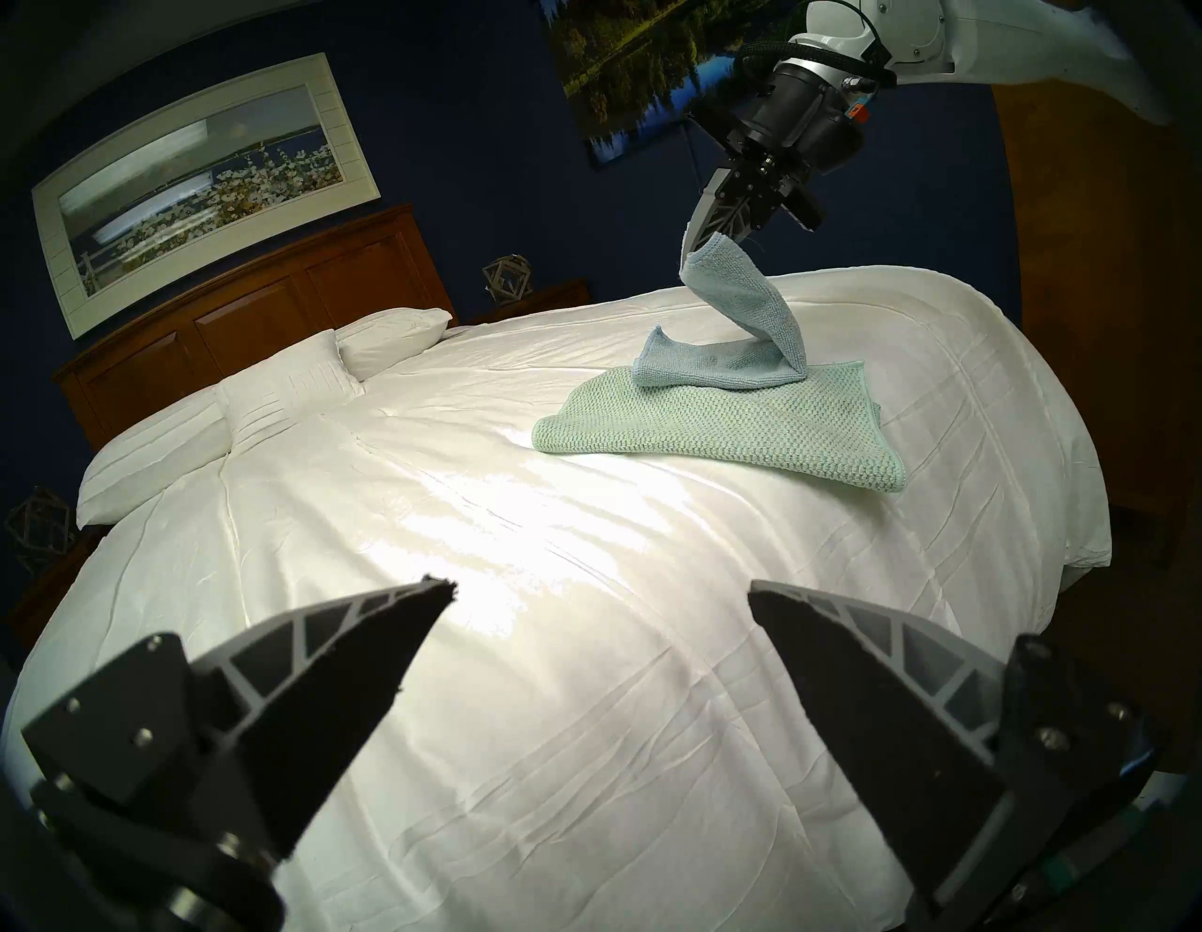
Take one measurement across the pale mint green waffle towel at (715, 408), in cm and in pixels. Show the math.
Actual span ≈ 27.0 cm
Edges: (572, 392), (878, 427)
Span in the image = √((878 - 572)² + (427 - 392)²) = 308 px
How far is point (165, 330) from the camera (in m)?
1.434
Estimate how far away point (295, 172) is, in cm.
164.7
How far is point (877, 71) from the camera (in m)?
0.242
